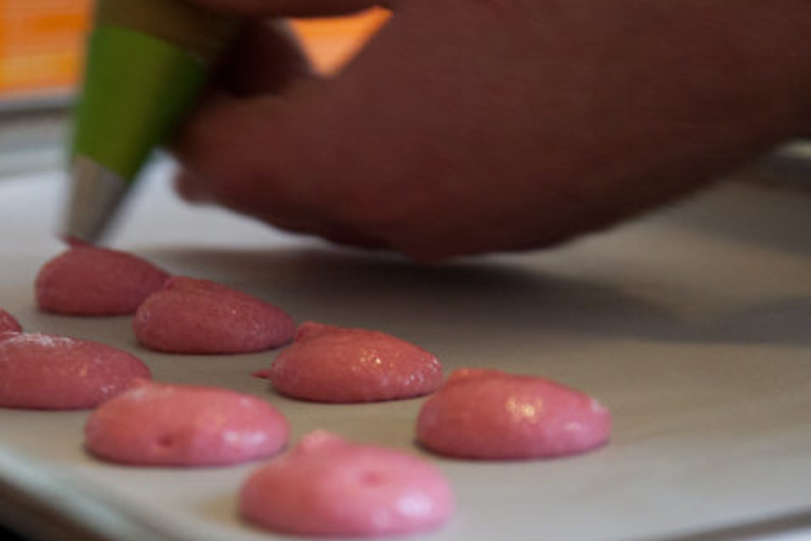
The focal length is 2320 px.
distance from camera to the spot at pixel column 340, row 535: 0.411 meters.
the piped macaron shell located at column 346, row 490 distance from viewpoint: 0.414 meters.
Euclidean the spot at pixel column 340, row 535–the piped macaron shell located at column 346, row 490: 0.008 meters.
